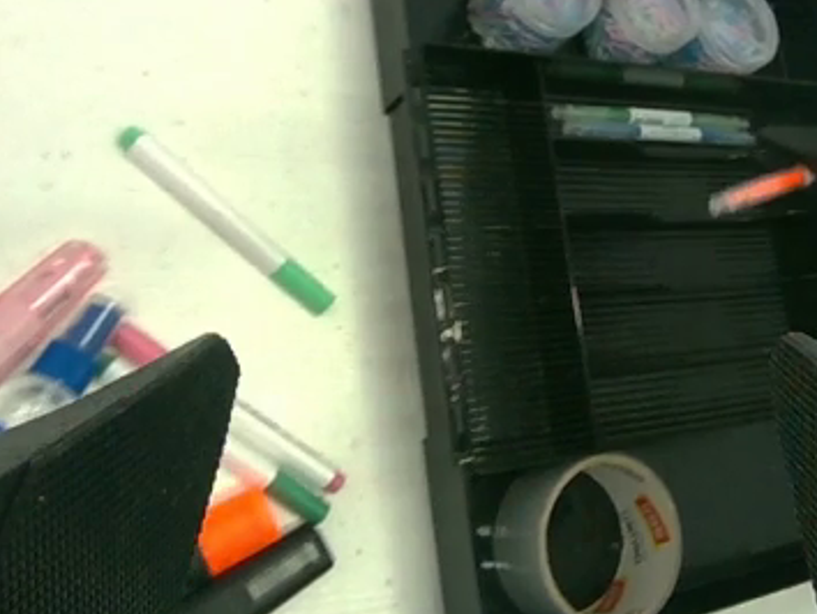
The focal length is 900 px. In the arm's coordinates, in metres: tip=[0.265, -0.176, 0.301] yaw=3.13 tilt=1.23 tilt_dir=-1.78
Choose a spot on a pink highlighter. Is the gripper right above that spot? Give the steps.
Pink highlighter: pixel (8, 328)
Spot straight below the gripper: (185, 501)
Error right in the picture ≈ -0.079 m
Error up in the picture ≈ 0.063 m
Picture right, in the arm's axes = (cos(yaw), sin(yaw)) = (cos(3.13), sin(3.13)) = (-1.000, 0.012)
Picture up, in the arm's axes = (-sin(yaw), cos(yaw)) = (-0.012, -1.000)
Move = error right × picture right + error up × picture up = -0.079 × (-1.000, 0.012) + 0.063 × (-0.012, -1.000) = (0.078, -0.064) m
Goal = tip + move = (0.265, -0.176) + (0.078, -0.064) = (0.343, -0.240) m
Distance to move = √(0.078² + (-0.064)²) = 0.101 m
Lined up (within 0.02 m)? 0.101 ≥ 0.02, so no
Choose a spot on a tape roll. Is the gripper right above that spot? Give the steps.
Tape roll: pixel (589, 545)
Spot straight below the gripper: (185, 501)
Error right in the picture ≈ 0.206 m
Error up in the picture ≈ -0.017 m
Picture right, in the arm's axes = (cos(yaw), sin(yaw)) = (cos(3.13), sin(3.13)) = (-1.000, 0.012)
Picture up, in the arm's axes = (-sin(yaw), cos(yaw)) = (-0.012, -1.000)
Move = error right × picture right + error up × picture up = 0.206 × (-1.000, 0.012) + (-0.017) × (-0.012, -1.000) = (-0.206, 0.019) m
Goal = tip + move = (0.265, -0.176) + (-0.206, 0.019) = (0.059, -0.157) m
Distance to move = √((-0.206)² + 0.019²) = 0.207 m
Lined up (within 0.02 m)? 0.207 ≥ 0.02, so no
